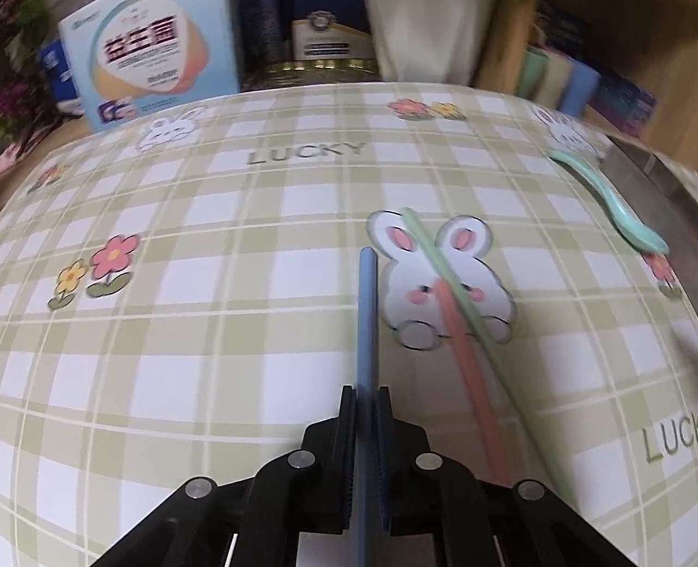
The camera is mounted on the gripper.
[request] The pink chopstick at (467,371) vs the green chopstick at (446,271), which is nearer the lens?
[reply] the pink chopstick
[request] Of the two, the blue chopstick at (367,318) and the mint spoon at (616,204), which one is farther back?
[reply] the mint spoon
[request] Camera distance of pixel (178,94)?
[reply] approximately 392 mm
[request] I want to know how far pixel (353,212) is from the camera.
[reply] approximately 200 mm
